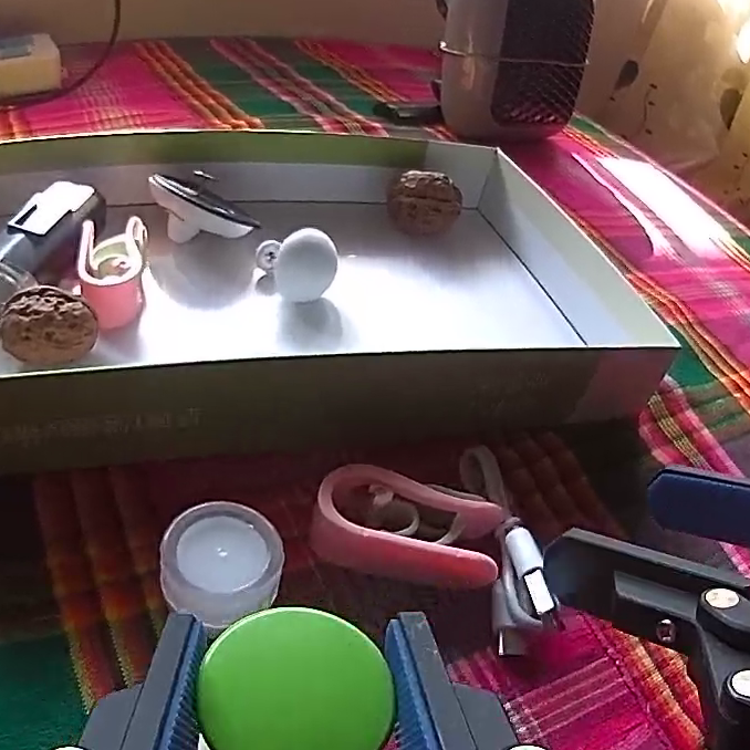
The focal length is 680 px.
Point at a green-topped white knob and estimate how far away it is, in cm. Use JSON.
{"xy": [294, 699], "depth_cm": 10.1}
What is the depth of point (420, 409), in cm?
19.3
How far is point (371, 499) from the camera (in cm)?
17.0
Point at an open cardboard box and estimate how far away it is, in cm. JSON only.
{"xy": [272, 417], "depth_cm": 18.1}
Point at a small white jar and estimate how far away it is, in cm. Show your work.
Pixel: (222, 555)
Edges: (162, 589), (278, 534)
Apparent size = sqrt((278 - 162)^2 + (589 - 534)^2) = 128 px
Real size: about 2.9 cm
Distance from the camera = focal length * real size / apparent size = 680 * 2.9 / 128 = 15.4 cm
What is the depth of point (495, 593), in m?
0.167
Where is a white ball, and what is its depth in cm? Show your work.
Pixel: (308, 264)
Edges: (291, 304), (319, 230)
Apparent size = sqrt((319 - 291)^2 + (304 - 230)^2) = 79 px
Real size: about 2.8 cm
Distance from the camera = focal length * real size / apparent size = 680 * 2.8 / 79 = 24.1 cm
